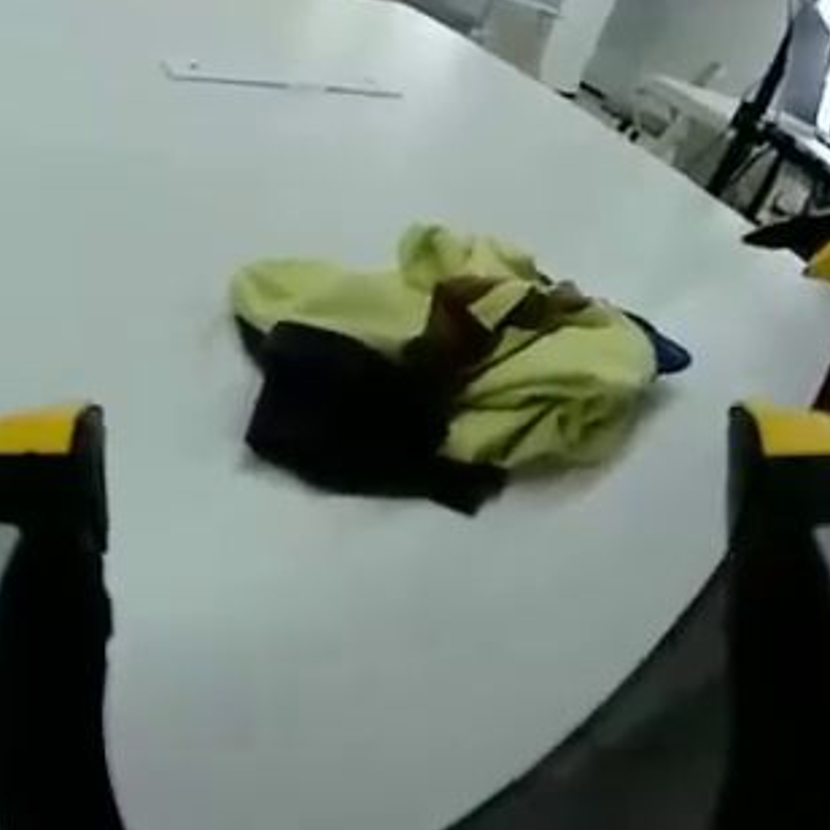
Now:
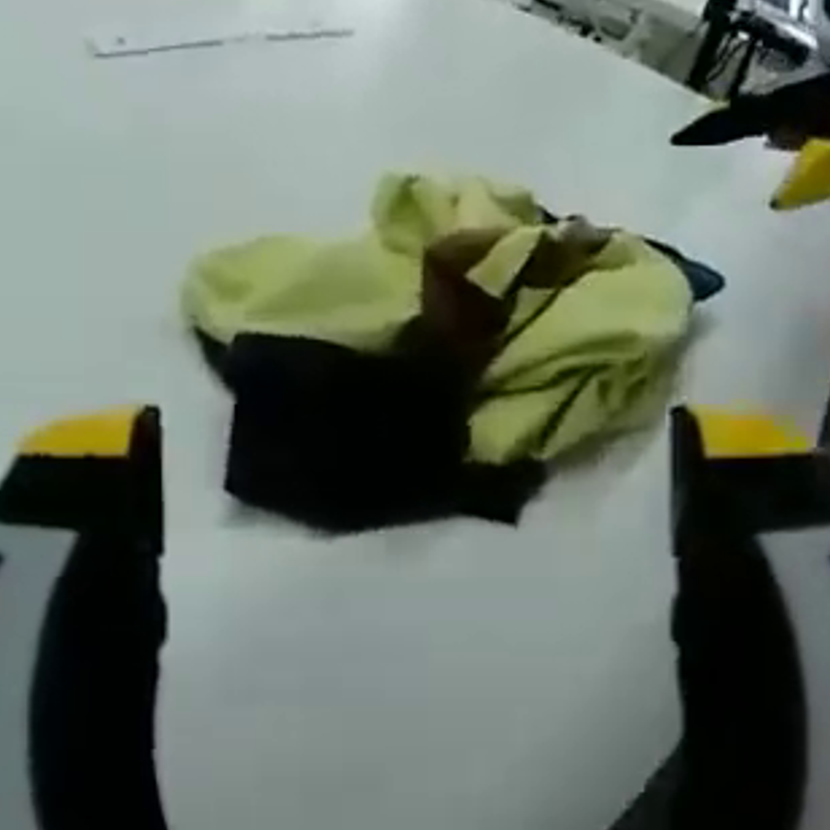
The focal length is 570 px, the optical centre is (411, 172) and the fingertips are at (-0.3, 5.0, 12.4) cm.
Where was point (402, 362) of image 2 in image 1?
[404, 369]
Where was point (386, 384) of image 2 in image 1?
[390, 380]
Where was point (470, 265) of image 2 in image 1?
[471, 301]
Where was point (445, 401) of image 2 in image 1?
[431, 405]
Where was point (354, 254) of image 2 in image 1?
[377, 283]
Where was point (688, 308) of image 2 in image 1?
[652, 374]
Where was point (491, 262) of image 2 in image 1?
[488, 301]
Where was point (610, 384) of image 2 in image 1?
[568, 417]
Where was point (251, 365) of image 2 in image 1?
[284, 350]
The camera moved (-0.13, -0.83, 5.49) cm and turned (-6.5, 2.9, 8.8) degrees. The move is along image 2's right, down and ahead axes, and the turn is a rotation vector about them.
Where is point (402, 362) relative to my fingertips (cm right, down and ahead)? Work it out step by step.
Same point in image 1: (404, 369)
Lens distortion: small
Without the rotation = (404, 369) rotated by (6.5, -2.9, -8.8) degrees = (400, 300)
Parallax in y = 300 - 362 = -62 px
Pixels from centre = 300 - 172 = 128 px
Depth = (focal length * move down - pixels from centre * move ahead) / parallax = (570 * (-0.83) - 128 * 5.49) / (-62) = (-473.1 - 702.72) / (-62) = -1175.82 / (-62) = 19.0 cm
Right of the camera ~ -0.3 cm
Down from the camera ~ 6.6 cm
From the fingertips = (right, down, depth) - fingertips = (-0.3, 6.6, 19.0) - (-0.3, 5.0, 12.4) = (0.0, 1.6, 6.6) cm
Between the fingers? no
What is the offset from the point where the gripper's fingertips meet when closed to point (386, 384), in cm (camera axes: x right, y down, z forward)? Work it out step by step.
Same point in image 1: (390, 380)
Lens distortion: small
Without the rotation = (390, 380) rotated by (6.5, -2.9, -8.8) degrees = (389, 313)
Parallax in y = 313 - 384 = -71 px
Pixels from centre = 313 - 172 = 141 px
Depth = (focal length * move down - pixels from centre * move ahead) / parallax = (570 * (-0.83) - 141 * 5.49) / (-71) = (-473.1 - 774.09) / (-71) = -1247.19 / (-71) = 17.6 cm
Right of the camera ~ -0.8 cm
Down from the camera ~ 6.9 cm
From the fingertips = (right, down, depth) - fingertips = (-0.8, 6.9, 17.6) - (-0.3, 5.0, 12.4) = (-0.5, 1.9, 5.2) cm
Between the fingers? no
